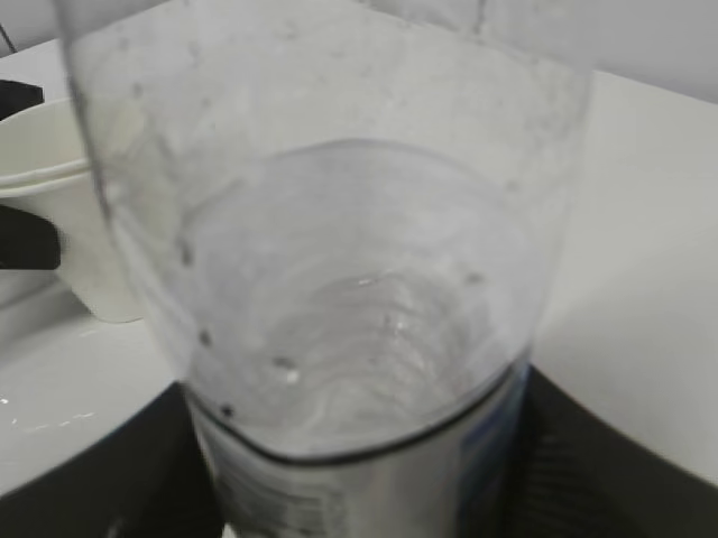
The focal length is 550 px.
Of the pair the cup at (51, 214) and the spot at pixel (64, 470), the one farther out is the cup at (51, 214).
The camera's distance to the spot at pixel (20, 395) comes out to 249 mm.
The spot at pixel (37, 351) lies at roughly 270 mm from the camera.
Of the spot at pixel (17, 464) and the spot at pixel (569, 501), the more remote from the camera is the spot at pixel (17, 464).
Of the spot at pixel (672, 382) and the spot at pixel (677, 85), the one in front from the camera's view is the spot at pixel (672, 382).
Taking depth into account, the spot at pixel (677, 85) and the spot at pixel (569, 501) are 351 mm apart.
